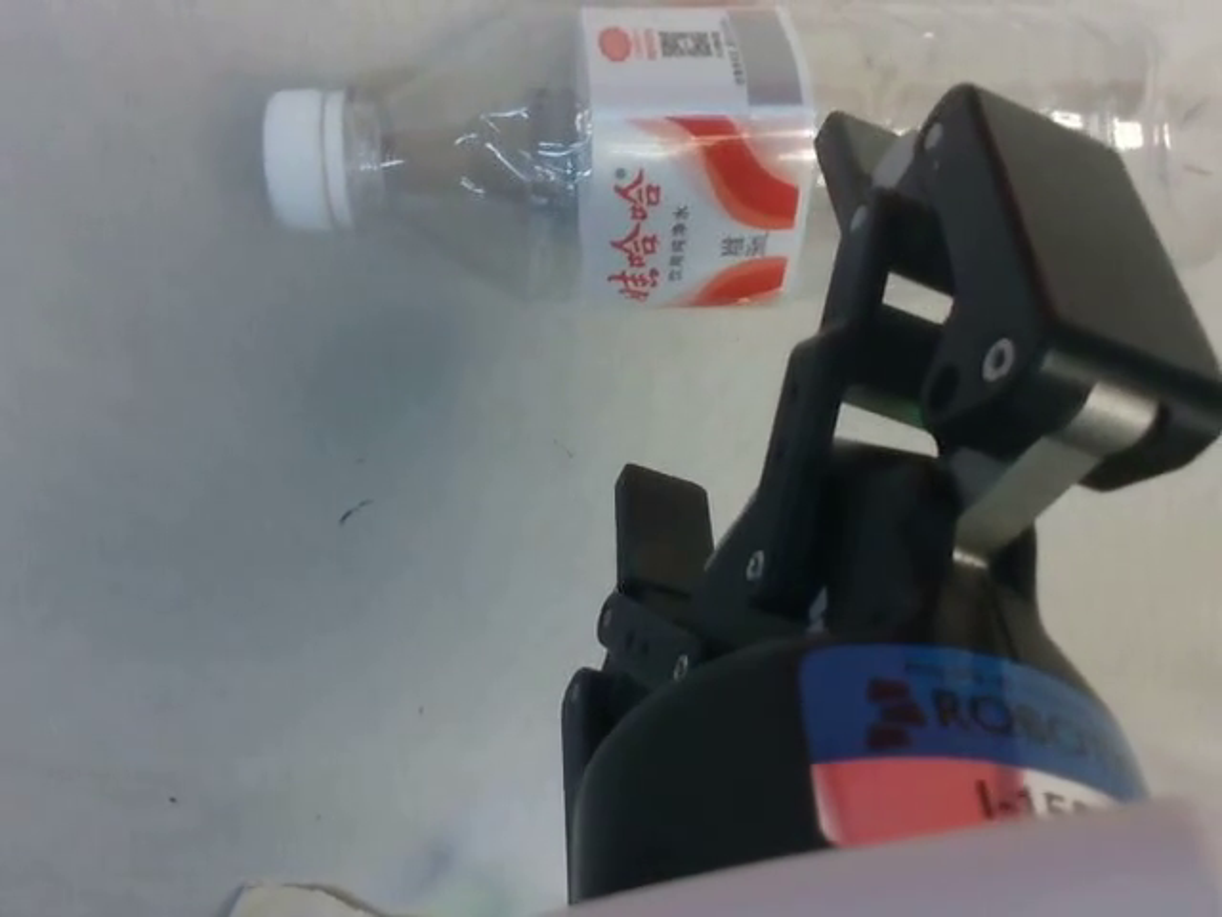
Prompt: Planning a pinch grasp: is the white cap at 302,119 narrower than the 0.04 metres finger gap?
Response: Yep.

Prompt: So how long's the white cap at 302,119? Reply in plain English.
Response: The physical length of the white cap at 302,119 comes to roughly 0.031 metres.

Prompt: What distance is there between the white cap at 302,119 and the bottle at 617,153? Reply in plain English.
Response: The direct distance between the white cap at 302,119 and the bottle at 617,153 works out to 0.072 metres.

